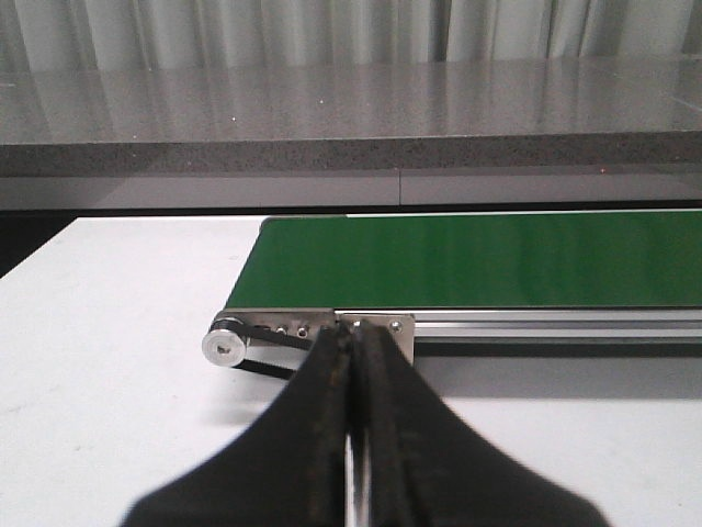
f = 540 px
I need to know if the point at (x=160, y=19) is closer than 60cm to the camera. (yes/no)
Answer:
No.
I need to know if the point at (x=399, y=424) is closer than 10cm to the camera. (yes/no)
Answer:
Yes.
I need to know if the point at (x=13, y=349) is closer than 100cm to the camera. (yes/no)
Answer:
Yes.
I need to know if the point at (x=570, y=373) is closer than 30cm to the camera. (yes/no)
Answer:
No.
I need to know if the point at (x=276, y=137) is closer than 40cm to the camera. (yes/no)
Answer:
No.
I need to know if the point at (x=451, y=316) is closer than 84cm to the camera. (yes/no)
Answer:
Yes.
